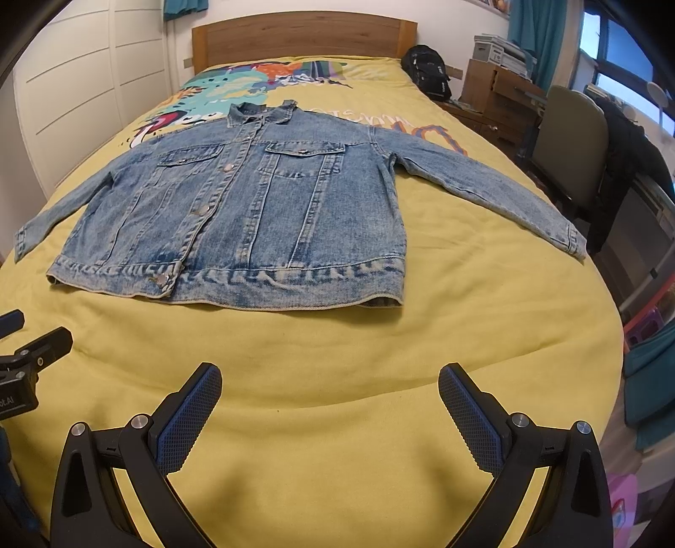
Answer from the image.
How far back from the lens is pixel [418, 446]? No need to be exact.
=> approximately 15cm
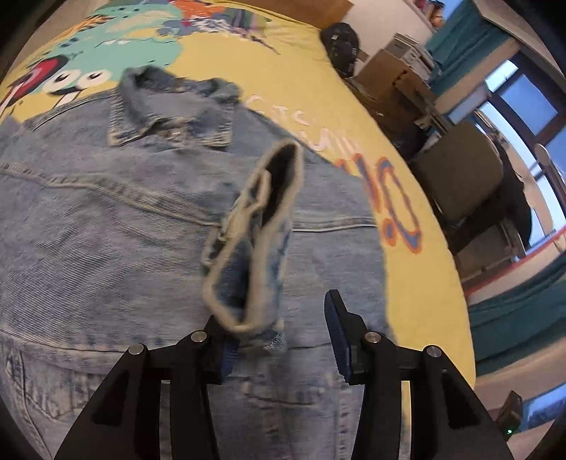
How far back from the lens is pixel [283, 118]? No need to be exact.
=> approximately 35cm
